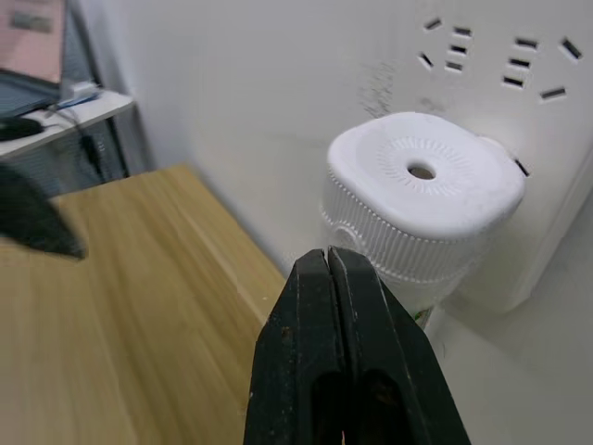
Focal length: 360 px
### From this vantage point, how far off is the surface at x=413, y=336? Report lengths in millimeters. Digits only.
67

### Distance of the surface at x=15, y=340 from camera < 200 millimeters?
No

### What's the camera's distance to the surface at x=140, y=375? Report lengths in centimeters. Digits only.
35.5

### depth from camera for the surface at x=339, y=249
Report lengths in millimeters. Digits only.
89

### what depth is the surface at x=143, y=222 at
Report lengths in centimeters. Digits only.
53.8

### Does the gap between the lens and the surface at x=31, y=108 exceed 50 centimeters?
Yes

